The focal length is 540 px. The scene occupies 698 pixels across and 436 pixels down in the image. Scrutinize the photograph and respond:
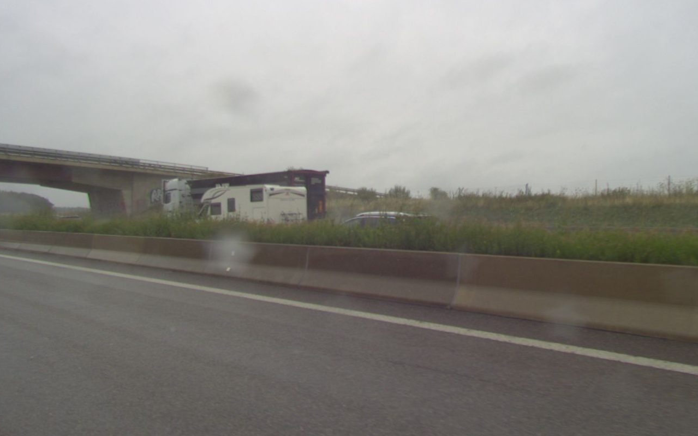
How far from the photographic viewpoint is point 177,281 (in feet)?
43.5

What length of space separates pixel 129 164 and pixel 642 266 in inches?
2729

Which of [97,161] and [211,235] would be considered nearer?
[211,235]

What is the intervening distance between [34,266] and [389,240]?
1342cm

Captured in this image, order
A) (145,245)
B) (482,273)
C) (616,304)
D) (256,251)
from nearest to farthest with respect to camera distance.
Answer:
(616,304), (482,273), (256,251), (145,245)

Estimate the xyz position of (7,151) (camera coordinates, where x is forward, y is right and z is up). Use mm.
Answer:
(60126, -35870, 6868)

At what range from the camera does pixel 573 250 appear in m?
7.43

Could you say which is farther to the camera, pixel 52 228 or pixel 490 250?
pixel 52 228

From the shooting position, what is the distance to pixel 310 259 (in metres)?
10.7

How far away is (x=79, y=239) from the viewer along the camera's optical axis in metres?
19.2

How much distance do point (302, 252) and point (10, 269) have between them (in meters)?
11.0

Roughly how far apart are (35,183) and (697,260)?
2722 inches

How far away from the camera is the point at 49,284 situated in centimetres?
1311

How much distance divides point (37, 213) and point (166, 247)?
49.9 ft

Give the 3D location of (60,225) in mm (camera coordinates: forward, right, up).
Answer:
(21377, -10779, -269)

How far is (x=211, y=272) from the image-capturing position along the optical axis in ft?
42.4

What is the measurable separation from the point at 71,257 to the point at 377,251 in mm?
13099

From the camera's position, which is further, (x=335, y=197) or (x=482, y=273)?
(x=335, y=197)

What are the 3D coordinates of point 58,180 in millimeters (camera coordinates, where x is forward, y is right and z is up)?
(64596, -32948, 4227)

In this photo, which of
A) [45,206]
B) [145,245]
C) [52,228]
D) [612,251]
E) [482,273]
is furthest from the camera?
[45,206]

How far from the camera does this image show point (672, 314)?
19.8ft

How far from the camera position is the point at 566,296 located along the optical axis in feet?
22.8

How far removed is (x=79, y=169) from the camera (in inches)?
2547
